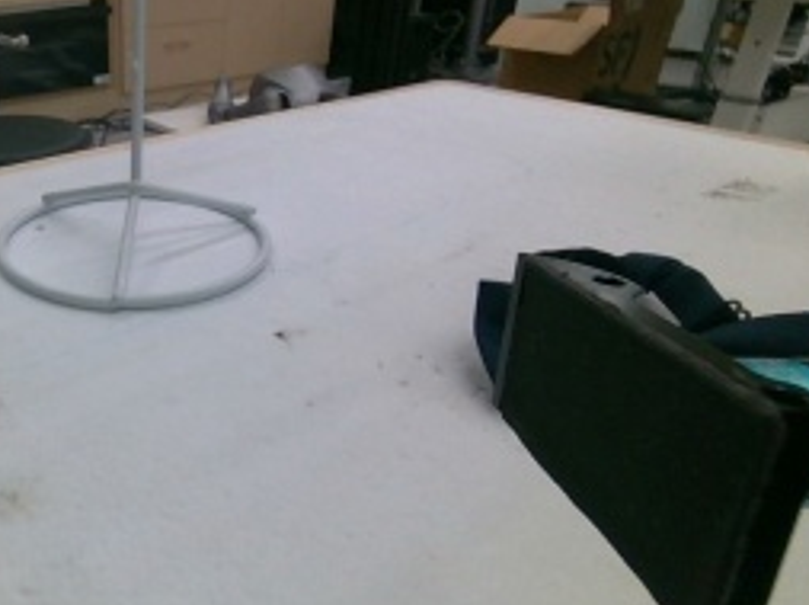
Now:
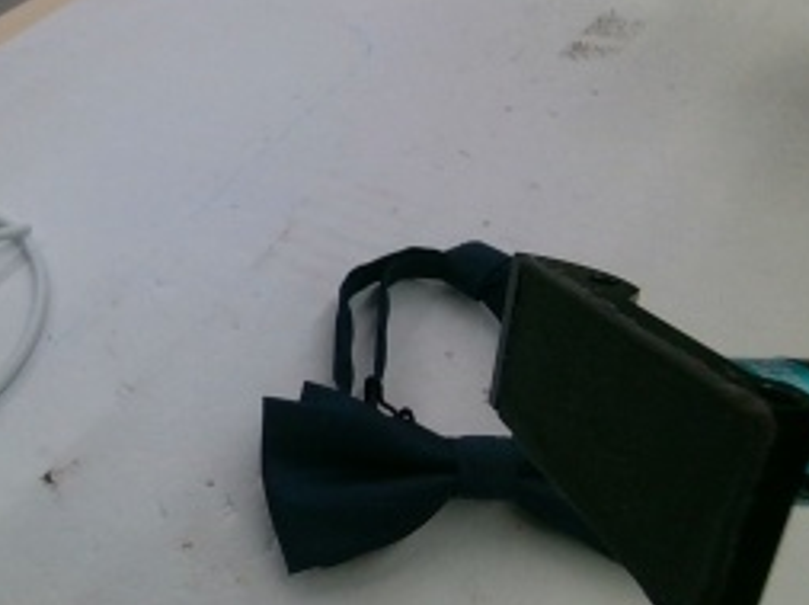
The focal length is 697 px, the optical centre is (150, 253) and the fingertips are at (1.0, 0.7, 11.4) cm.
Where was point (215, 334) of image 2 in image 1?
[414, 287]
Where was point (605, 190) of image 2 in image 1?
[754, 265]
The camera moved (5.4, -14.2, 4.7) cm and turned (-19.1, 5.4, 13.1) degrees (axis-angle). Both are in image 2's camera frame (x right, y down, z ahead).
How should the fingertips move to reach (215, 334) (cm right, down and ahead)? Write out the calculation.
Same point in image 1: (414, 287)
Lens distortion: small
With the camera's turn undone = (414, 287) rotated by (19.1, -5.4, -13.1) degrees = (327, -3)
Disparity in y = -3 - 334 = -337 px
Pixels from centre = -3 - 253 = -256 px
Depth = (focal length · move down - pixels from centre · move ahead) / disparity = (697 · (-14.2) - (-256) · 4.7) / (-337) = (-9897.4 - (-1203.2)) / (-337) = -8694.2 / (-337) = 25.8 cm
Right of the camera = (x - centre x) · depth / focal length = (215 - 150) · 25.8 / 697 = 2.4 cm
Down from the camera = (y - centre y) · depth / focal length = (334 - 253) · 25.8 / 697 = 3.0 cm
From the fingertips = (right, down, depth) - fingertips = (2.4, 3.0, 25.8) - (1.0, 0.7, 11.4) = (1.4, 2.3, 14.4) cm
Would closing now pinch that exact spot? no
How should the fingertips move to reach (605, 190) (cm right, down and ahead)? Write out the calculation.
Same point in image 1: (754, 265)
Lens distortion: small
With the camera's turn undone = (754, 265) rotated by (19.1, -5.4, -13.1) degrees = (652, -100)
Disparity in y = -100 - 190 = -290 px
Pixels from centre = -100 - 253 = -353 px
Depth = (focal length · move down - pixels from centre · move ahead) / disparity = (697 · (-14.2) - (-353) · 4.7) / (-290) = (-9897.4 - (-1659.1)) / (-290) = -8238.3 / (-290) = 28.4 cm
Right of the camera ≈ 18.7 cm
Down from the camera ≈ -2.6 cm
From the fingertips = (right, down, depth) - fingertips = (18.7, -2.6, 28.4) - (1.0, 0.7, 11.4) = (17.7, -3.3, 17.0) cm
Would closing now pinch that exact spot? no
